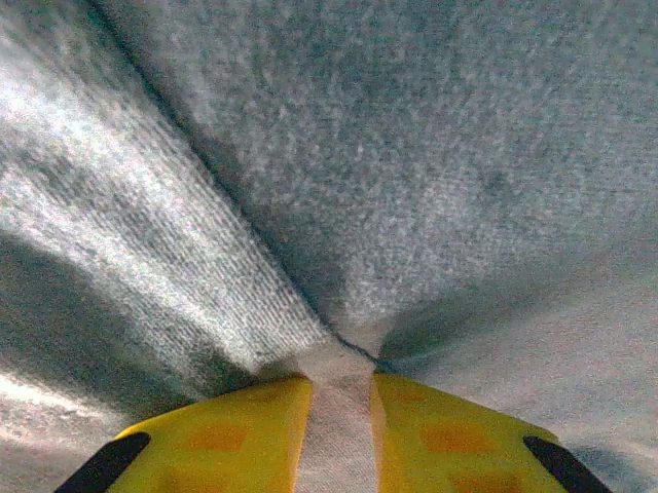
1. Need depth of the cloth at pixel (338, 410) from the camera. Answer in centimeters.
Approximately 9.8 cm.
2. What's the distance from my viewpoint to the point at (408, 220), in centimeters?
Estimated at 7.0 cm.
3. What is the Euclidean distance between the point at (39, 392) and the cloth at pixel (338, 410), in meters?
Roughly 0.063 m in a straight line.
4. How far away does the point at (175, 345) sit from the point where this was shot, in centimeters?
7.5 cm, roughly.
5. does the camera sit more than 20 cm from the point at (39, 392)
No
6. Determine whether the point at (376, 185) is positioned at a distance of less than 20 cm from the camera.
Yes
